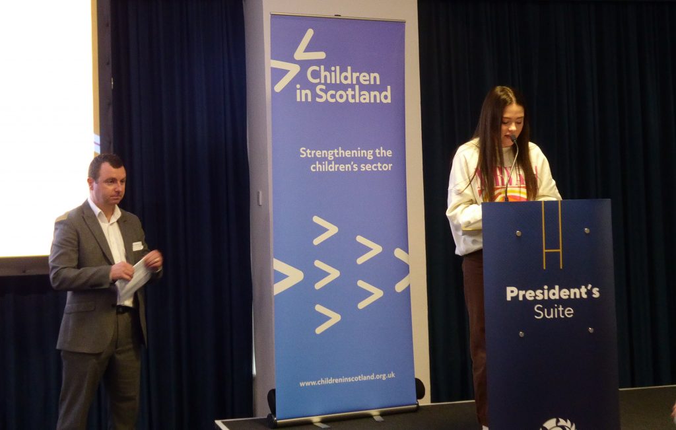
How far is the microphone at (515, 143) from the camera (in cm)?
284.9
